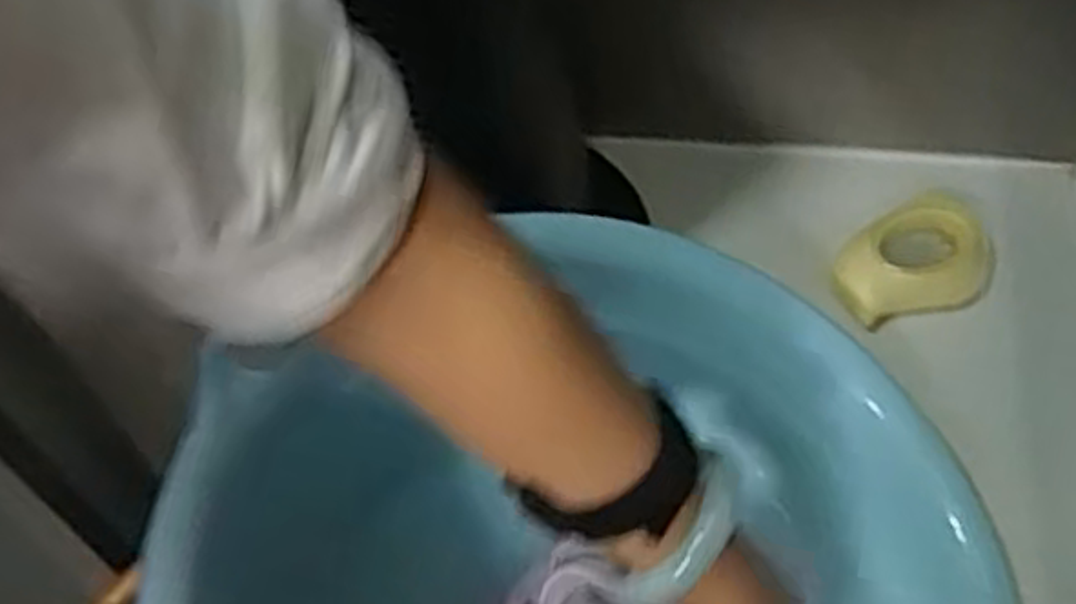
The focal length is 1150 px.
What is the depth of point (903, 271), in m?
0.646
